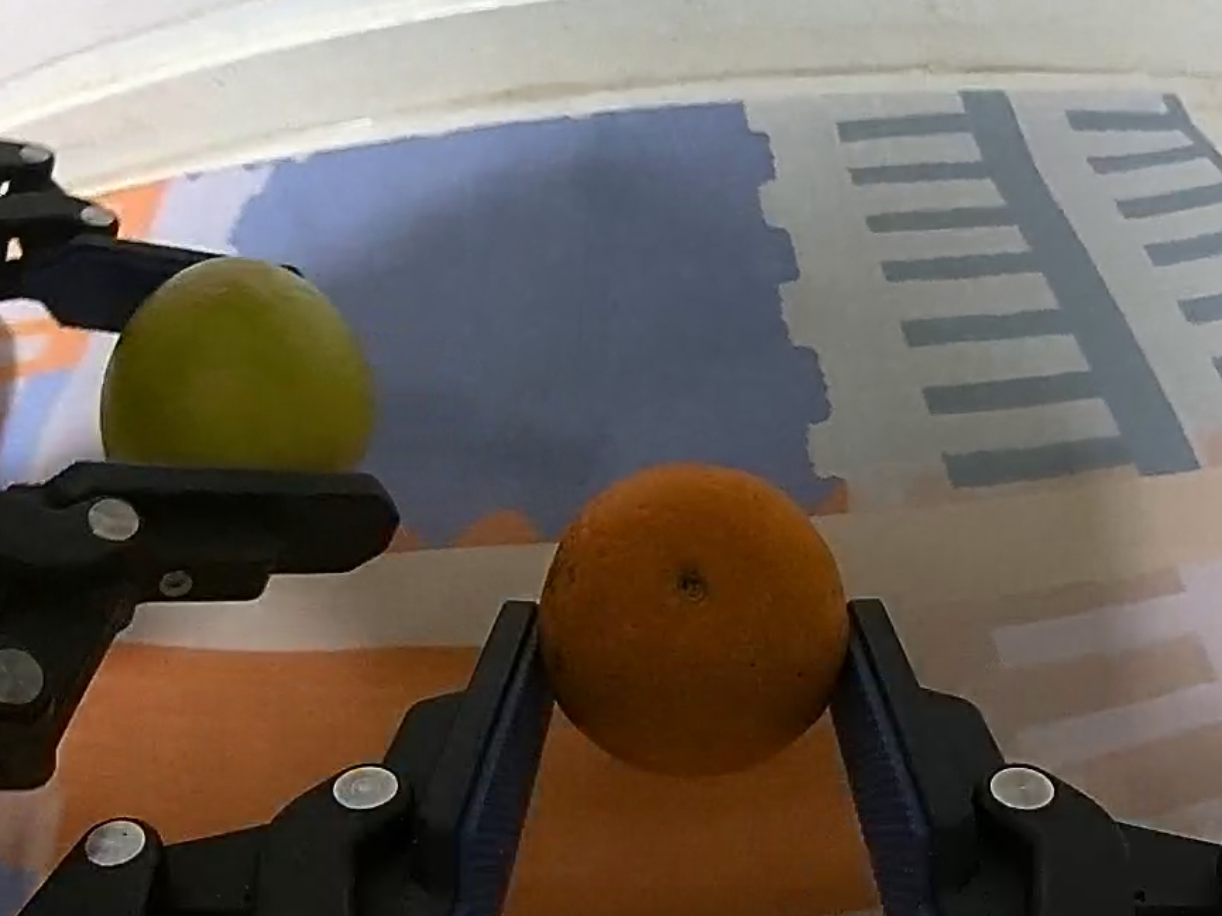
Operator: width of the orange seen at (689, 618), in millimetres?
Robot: 36 mm
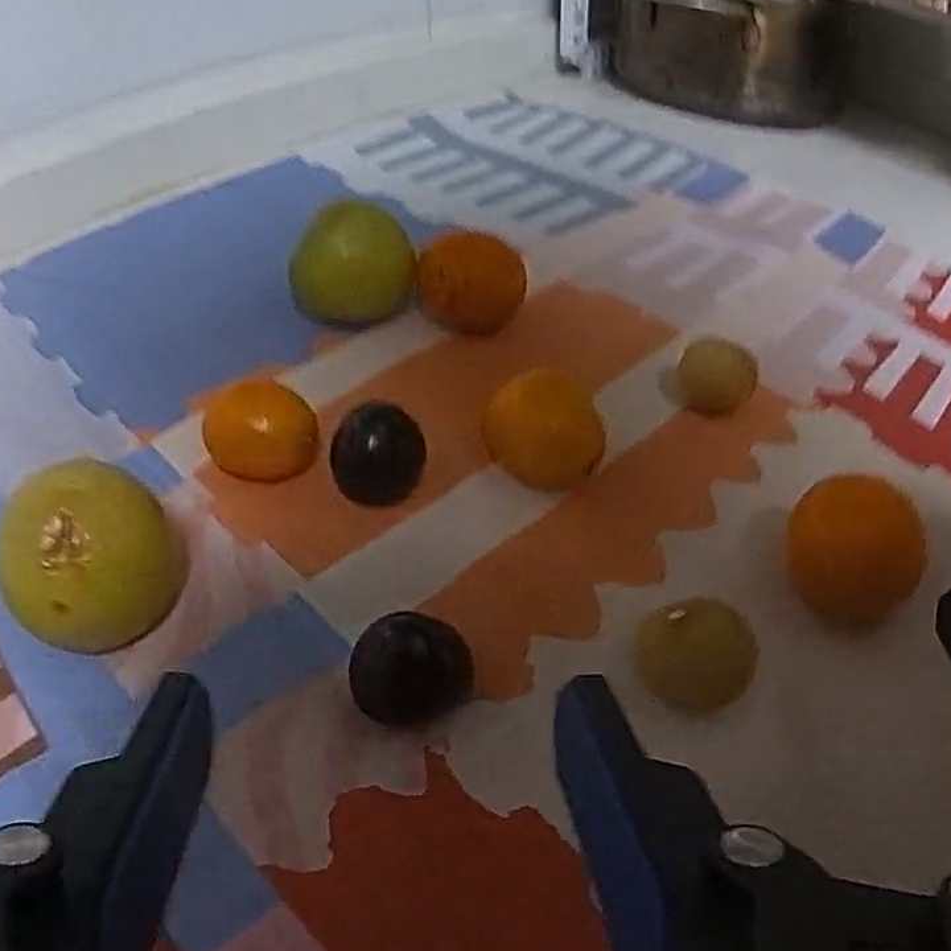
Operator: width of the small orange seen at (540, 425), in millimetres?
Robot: 33 mm
